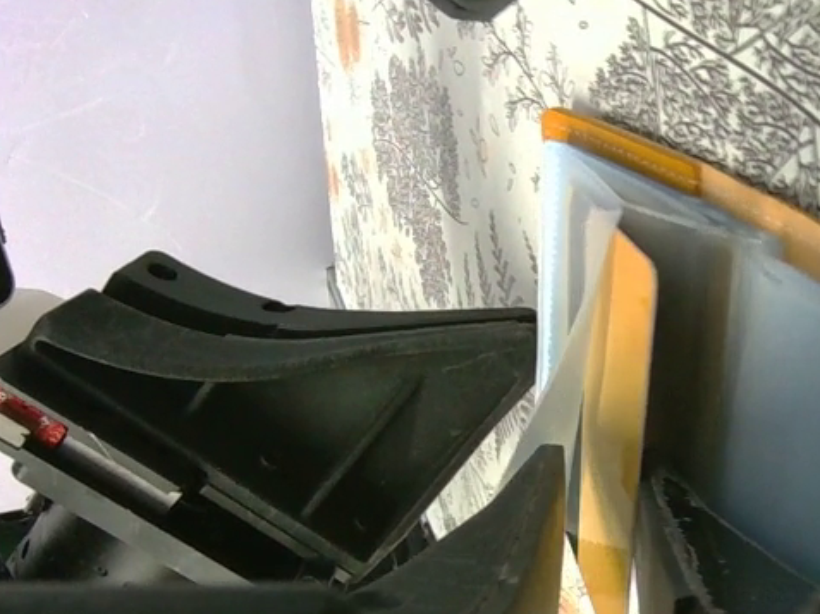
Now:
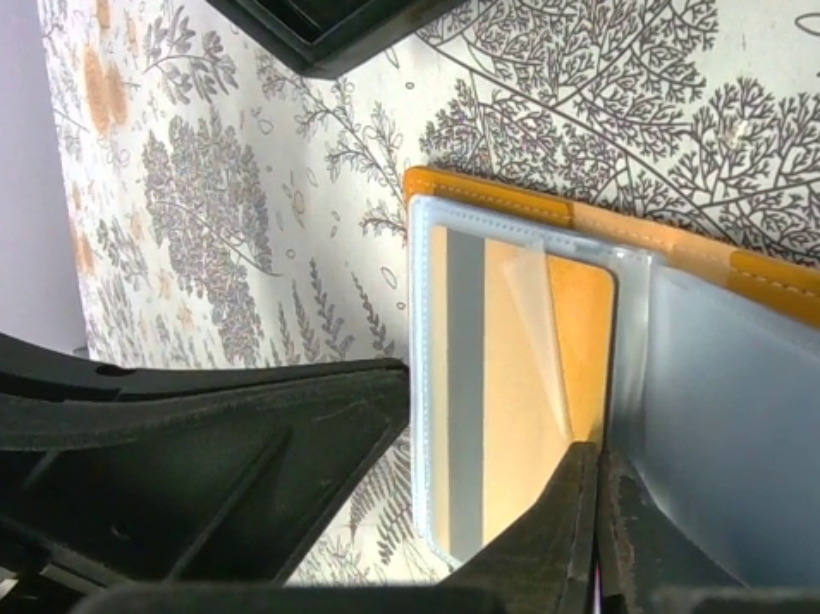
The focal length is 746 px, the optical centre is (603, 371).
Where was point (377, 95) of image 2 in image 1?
[552, 36]
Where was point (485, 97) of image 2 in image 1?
[657, 40]
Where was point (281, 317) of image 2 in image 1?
[465, 266]
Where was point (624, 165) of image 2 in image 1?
[810, 137]
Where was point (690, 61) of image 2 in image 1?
out of view
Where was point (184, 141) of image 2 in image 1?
[399, 80]
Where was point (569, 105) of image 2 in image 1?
[749, 53]
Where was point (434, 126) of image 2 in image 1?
[604, 74]
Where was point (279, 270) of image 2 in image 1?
[465, 219]
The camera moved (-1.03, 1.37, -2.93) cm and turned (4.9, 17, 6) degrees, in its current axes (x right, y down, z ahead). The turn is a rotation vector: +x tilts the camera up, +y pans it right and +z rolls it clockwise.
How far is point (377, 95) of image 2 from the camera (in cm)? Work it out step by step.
Same point in image 1: (552, 36)
Lens distortion: small
Without the rotation = (552, 36) rotated by (-4.9, -17, -6) degrees = (290, 108)
Parallax in x = 290 − 377 = -87 px
Pixels from centre = 290 − 603 = -313 px
Depth = (focal length × move right − pixels from centre × move ahead) ÷ parallax = (746 × (-1.03) − (-313) × (-2.93)) ÷ (-87) = (-768.38 − 917.09) ÷ (-87) = -1685.47 ÷ (-87) = 19.4 cm
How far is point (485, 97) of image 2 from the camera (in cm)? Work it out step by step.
Same point in image 1: (657, 40)
Lens distortion: small
Without the rotation = (657, 40) rotated by (-4.9, -17, -6) degrees = (403, 113)
Parallax in x = 403 − 485 = -82 px
Pixels from centre = 403 − 603 = -200 px
Depth = (focal length × move right − pixels from centre × move ahead) ÷ parallax = (746 × (-1.03) − (-200) × (-2.93)) ÷ (-82) = (-768.38 − 586) ÷ (-82) = -1354.38 ÷ (-82) = 16.5 cm
